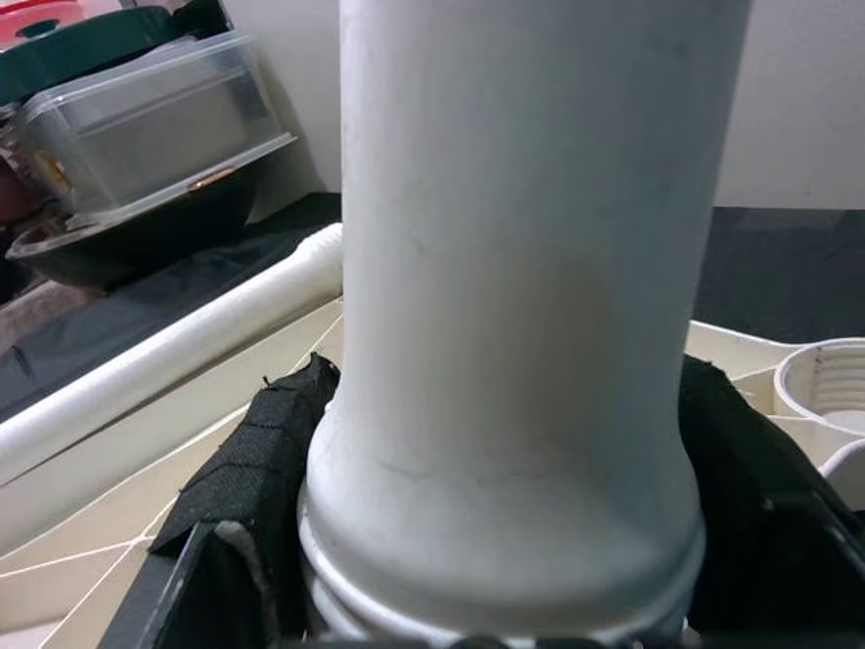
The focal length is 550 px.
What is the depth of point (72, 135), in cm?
62.0
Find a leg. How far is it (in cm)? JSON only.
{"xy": [515, 272], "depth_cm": 5.9}
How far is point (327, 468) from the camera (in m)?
0.063
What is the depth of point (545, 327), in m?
0.060
